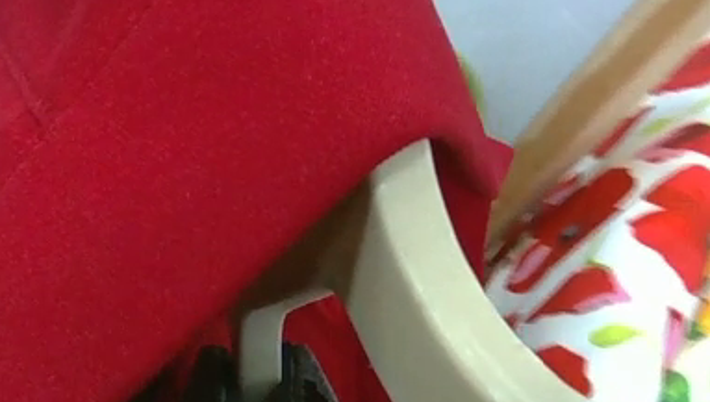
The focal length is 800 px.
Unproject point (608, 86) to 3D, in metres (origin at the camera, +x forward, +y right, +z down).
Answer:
(0.293, 0.087, -0.039)

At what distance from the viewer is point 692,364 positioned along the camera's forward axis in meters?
0.25

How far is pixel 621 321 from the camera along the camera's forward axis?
22.7cm

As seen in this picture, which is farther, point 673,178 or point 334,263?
point 673,178

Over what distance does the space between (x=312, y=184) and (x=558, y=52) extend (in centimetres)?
56.5

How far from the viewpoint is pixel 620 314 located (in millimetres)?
229

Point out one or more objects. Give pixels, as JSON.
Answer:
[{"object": "cream hanger", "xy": [436, 323]}]

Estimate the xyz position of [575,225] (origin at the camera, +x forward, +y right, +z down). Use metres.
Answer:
(0.284, 0.075, 0.009)

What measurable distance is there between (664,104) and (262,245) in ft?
0.82

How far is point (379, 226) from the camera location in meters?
0.10

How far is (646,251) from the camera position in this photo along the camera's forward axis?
0.819 ft

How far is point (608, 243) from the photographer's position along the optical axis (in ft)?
0.83

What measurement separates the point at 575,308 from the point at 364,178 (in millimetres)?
148

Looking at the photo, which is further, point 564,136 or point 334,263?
point 564,136

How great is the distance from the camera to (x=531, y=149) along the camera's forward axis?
0.32 meters

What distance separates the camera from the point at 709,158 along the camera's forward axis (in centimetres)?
29.1
